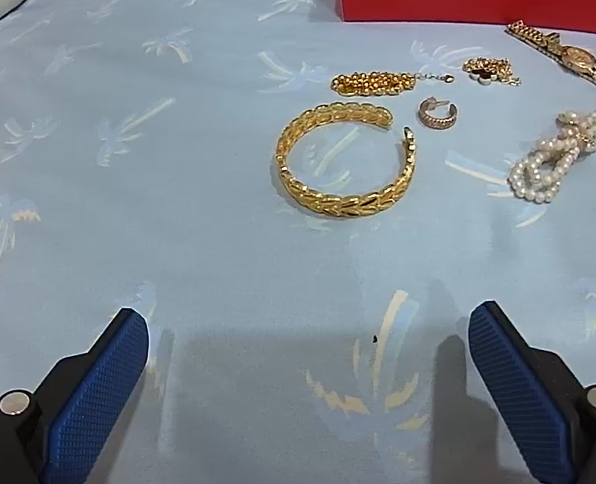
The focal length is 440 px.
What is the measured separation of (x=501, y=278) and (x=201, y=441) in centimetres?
10.7

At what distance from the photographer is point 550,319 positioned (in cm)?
12.4

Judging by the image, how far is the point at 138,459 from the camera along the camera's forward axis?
0.118 metres

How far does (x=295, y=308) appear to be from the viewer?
143 mm

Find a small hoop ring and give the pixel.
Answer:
(439, 114)

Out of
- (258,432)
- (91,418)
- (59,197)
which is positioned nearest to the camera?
(91,418)

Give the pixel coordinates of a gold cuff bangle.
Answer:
(345, 162)

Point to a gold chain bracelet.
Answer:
(372,83)

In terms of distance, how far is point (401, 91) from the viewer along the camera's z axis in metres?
0.201

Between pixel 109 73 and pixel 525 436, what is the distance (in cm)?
28.3

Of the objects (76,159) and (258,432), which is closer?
(258,432)

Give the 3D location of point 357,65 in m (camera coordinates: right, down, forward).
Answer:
(0.032, -0.092, 0.218)

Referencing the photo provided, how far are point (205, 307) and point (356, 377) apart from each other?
0.181ft

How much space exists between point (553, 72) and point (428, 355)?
174 mm

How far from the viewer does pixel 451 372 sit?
12.2 centimetres

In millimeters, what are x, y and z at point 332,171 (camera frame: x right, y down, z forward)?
(14, -28, 176)

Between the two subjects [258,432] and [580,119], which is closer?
[258,432]

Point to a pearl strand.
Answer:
[563,153]

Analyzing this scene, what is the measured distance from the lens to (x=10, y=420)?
6.6cm

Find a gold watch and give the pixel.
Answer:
(560,52)

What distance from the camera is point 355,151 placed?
0.591ft

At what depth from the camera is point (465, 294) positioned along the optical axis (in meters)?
0.136
